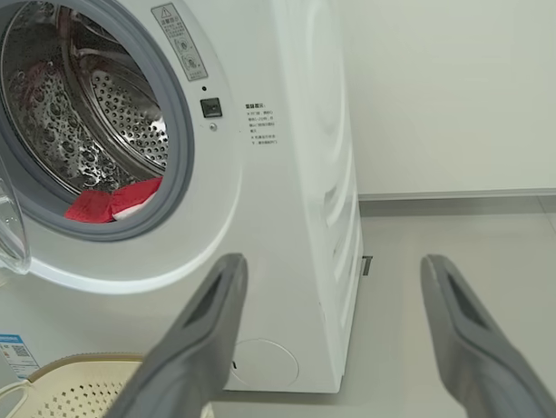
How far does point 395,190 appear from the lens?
40.99 inches

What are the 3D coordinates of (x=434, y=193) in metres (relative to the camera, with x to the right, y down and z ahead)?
(0.362, -0.037, 1.019)

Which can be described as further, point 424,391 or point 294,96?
point 424,391

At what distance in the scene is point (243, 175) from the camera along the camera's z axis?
0.48m

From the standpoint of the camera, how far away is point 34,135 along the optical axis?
2.098ft

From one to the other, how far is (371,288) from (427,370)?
9.01 inches

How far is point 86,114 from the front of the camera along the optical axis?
698mm

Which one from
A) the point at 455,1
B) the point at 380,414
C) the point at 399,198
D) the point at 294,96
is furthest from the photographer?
the point at 399,198

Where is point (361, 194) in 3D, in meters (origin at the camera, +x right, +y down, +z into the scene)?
(0.200, -0.034, 1.071)

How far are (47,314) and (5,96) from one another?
0.30 metres

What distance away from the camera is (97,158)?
2.225ft

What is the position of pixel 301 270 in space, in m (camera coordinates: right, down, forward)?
(0.028, 0.072, 0.525)

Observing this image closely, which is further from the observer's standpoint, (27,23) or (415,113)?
(415,113)

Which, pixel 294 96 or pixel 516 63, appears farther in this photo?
pixel 516 63

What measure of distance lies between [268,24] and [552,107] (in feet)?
2.38

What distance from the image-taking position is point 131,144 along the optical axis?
73.5cm

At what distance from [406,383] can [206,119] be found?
452 millimetres

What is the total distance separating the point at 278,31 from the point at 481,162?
701 millimetres

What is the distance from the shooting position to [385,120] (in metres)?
0.97

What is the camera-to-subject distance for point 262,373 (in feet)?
2.01

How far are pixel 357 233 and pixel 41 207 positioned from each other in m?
0.53

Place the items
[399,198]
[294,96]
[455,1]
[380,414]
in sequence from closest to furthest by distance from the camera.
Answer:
[294,96], [380,414], [455,1], [399,198]

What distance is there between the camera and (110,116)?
0.72 metres
